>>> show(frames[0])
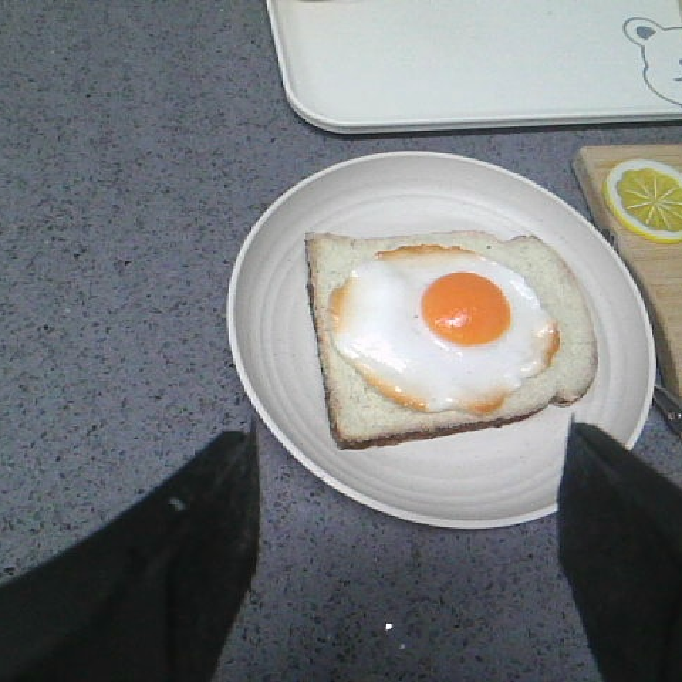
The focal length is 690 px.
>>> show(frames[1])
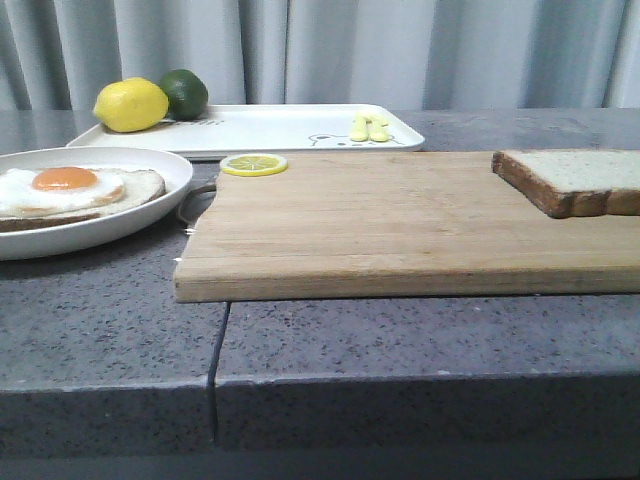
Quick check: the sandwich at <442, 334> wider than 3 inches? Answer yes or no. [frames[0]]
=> yes
